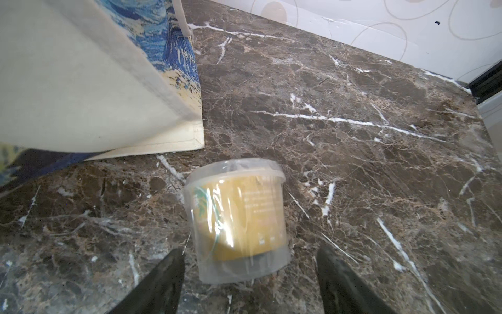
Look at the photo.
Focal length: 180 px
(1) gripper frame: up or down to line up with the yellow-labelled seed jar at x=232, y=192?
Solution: It's up.
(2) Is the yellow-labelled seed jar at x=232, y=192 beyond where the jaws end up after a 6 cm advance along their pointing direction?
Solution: no
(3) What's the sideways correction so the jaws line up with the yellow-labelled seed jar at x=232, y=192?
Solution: Should be 0.4 in to the left.
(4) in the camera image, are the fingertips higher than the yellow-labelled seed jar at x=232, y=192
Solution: No.
